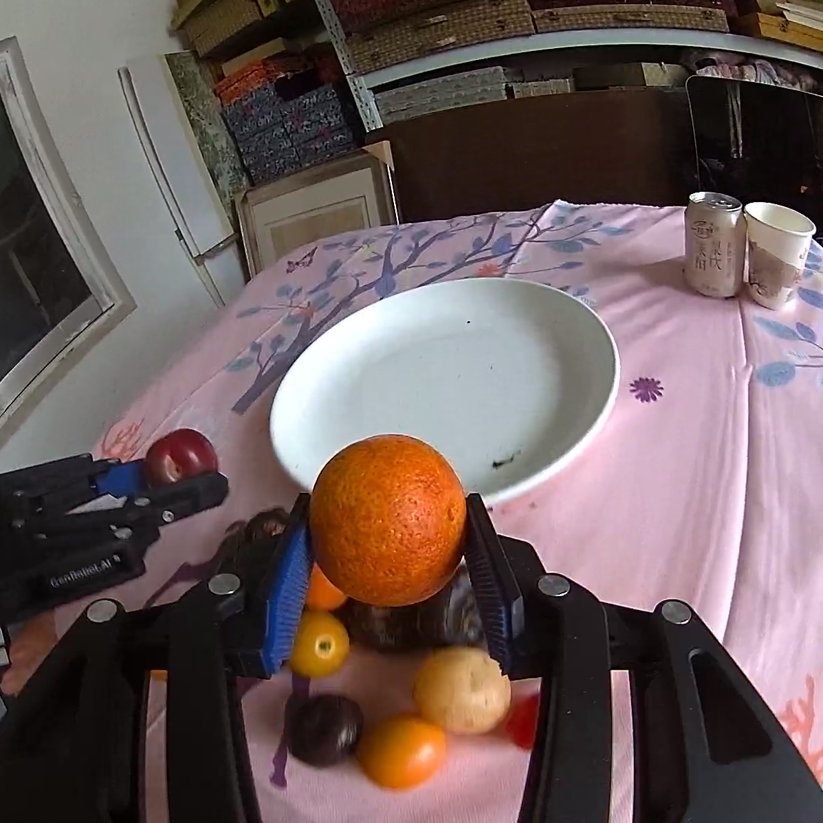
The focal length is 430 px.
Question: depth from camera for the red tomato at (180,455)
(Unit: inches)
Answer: Approximately 7.4 inches.

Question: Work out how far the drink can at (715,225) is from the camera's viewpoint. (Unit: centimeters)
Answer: Approximately 26.2 centimeters.

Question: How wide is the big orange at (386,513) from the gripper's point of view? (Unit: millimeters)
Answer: Approximately 39 millimeters.

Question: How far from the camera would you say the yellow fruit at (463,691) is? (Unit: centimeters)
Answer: Approximately 13.4 centimeters.

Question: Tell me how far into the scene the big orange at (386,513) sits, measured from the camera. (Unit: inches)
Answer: Approximately 3.8 inches.

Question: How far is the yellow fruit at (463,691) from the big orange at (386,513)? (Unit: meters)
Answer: Approximately 0.100 meters.

